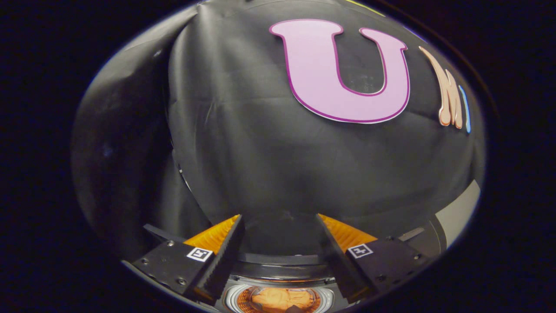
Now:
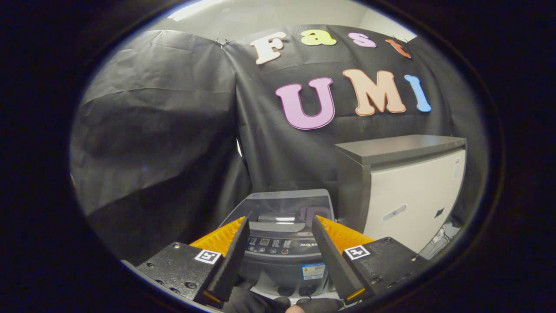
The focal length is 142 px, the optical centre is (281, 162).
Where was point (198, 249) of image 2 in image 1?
on the gripper
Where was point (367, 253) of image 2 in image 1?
on the gripper
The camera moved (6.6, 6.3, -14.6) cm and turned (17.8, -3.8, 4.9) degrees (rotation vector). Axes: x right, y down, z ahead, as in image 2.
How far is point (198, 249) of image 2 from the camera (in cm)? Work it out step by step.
Match in image 1: it moves with the camera, so can't triangulate
Depth ≈ 6.7 cm
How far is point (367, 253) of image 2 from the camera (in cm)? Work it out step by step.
Match in image 1: it moves with the camera, so can't triangulate
Depth ≈ 6.0 cm
